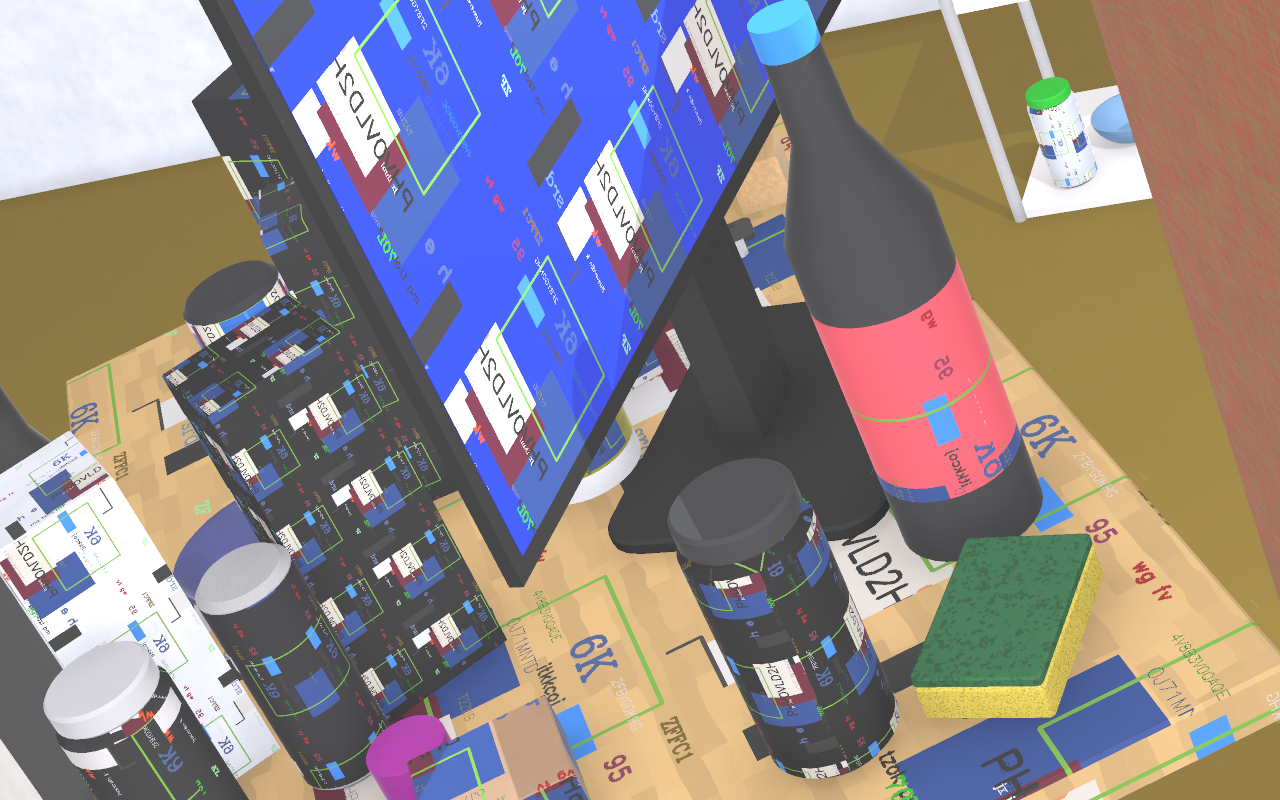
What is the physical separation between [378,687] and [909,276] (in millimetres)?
372

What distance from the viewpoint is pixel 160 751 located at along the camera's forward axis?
1.225 metres

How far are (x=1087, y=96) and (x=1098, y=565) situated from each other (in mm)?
2333

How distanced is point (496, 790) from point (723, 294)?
319 mm

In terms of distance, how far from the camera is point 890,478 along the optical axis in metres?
1.238

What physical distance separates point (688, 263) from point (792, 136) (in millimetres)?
170

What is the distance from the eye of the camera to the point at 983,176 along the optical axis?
3.390 m

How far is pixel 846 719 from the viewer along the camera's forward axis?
3.719 ft

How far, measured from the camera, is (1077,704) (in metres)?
1.135

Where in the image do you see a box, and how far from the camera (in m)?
(337, 498), 1.264 m

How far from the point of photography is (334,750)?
1.274 meters

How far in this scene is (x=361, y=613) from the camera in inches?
50.88

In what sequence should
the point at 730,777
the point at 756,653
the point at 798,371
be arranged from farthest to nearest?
the point at 798,371, the point at 730,777, the point at 756,653

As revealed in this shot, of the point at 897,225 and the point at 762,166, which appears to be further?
the point at 762,166

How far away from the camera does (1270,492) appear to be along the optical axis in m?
2.067

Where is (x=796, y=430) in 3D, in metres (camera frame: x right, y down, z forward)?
(0.088, 0.017, 1.385)

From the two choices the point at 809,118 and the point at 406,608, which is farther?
the point at 406,608

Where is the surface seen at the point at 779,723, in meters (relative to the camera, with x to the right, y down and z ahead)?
(0.064, 0.149, 1.136)

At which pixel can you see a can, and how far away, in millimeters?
(292,663), 1244 millimeters
